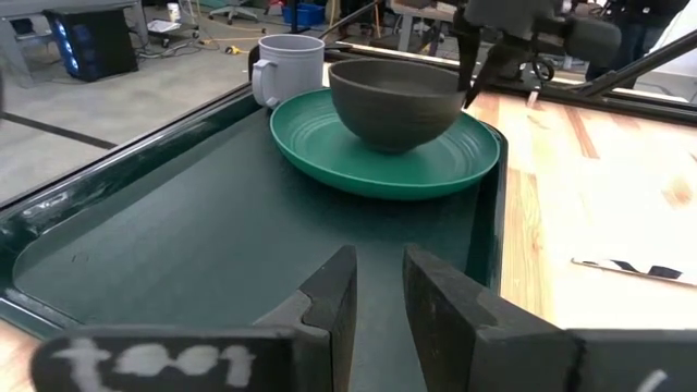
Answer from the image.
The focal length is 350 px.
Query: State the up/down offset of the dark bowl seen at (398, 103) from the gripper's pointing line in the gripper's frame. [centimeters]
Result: 2.8 centimetres up
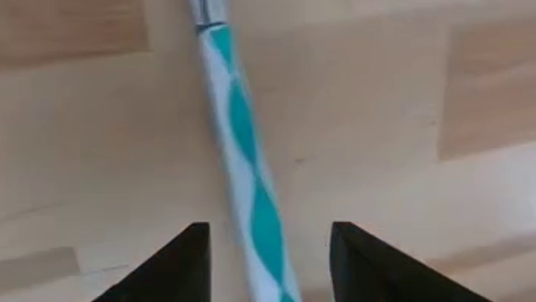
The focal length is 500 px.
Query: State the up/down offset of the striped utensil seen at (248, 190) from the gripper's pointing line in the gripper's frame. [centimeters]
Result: 0.7 centimetres up
